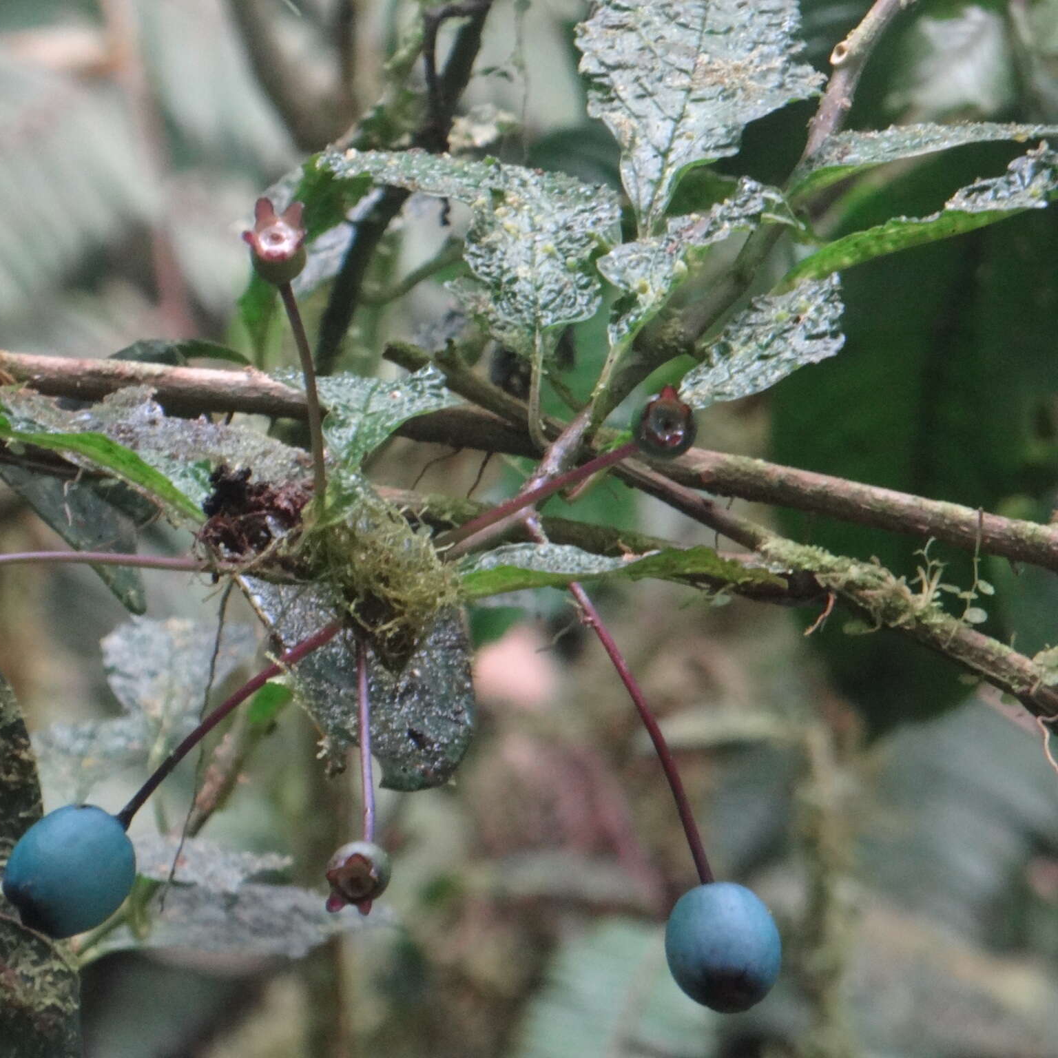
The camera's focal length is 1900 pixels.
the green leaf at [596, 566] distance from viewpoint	178 mm
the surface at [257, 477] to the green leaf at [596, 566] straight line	39 mm
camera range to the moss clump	190 mm
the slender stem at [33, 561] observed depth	191 mm
